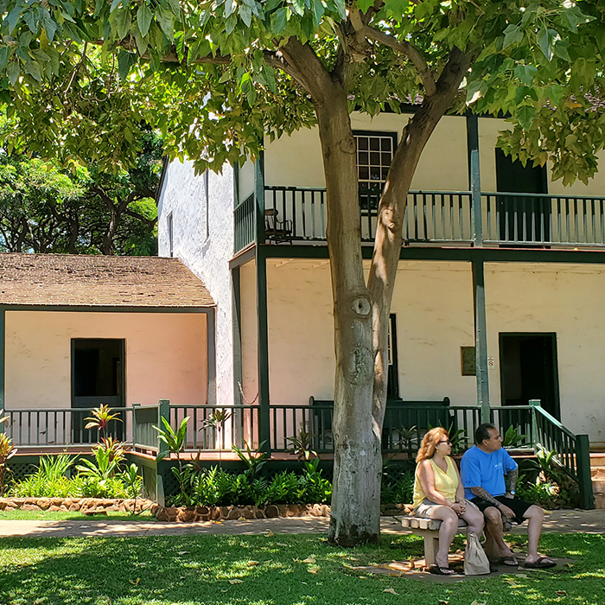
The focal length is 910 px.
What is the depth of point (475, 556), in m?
7.789
